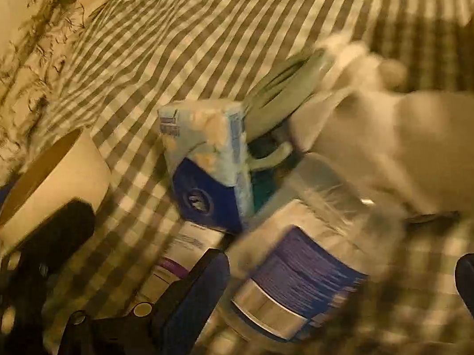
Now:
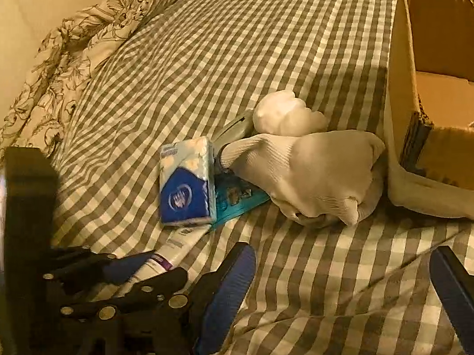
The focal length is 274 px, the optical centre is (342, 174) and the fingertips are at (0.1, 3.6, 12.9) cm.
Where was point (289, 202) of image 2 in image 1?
[397, 190]
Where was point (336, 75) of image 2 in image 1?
[403, 25]
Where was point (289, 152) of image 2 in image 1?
[394, 116]
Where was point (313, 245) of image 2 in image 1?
[409, 249]
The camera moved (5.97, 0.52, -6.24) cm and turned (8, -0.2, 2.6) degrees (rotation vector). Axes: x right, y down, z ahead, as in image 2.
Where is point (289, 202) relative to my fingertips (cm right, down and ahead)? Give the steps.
Same point in image 1: (397, 190)
Lens distortion: small
Corrected for the turn = (397, 190) rotated by (-8, 0.2, -2.6) degrees = (401, 226)
Disparity in x = 401 - 289 = 112 px
Pixels from centre = 401 - 342 = 59 px
Depth = (focal length * move right - pixels from centre * move ahead) / disparity = (274 * 5.97 - 59 * (-6.24)) / 112 = (1635.78 - (-368.16)) / 112 = 2003.94 / 112 = 17.9 cm
Right of the camera = (x - centre x) * depth / focal length = (289 - 342) * 17.9 / 274 = -3.5 cm
Down from the camera = (y - centre y) * depth / focal length = (202 - 174) * 17.9 / 274 = 1.8 cm
From the fingertips = (right, down, depth) - fingertips = (-3.5, 1.8, 17.9) - (0.1, 3.6, 12.9) = (-3.6, -1.8, 5.0) cm
If I closed now, would that point be between the fingertips? no
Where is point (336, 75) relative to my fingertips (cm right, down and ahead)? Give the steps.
Same point in image 1: (403, 25)
Lens distortion: too large to triangulate
Depth by eye: about 30.1 cm
Right of the camera: about -0.7 cm
Down from the camera: about -11.4 cm
From the fingertips = (right, down, depth) - fingertips = (-0.7, -11.4, 30.1) - (0.1, 3.6, 12.9) = (-0.8, -15.0, 17.2) cm
If I closed now, would that point be between the fingertips? no
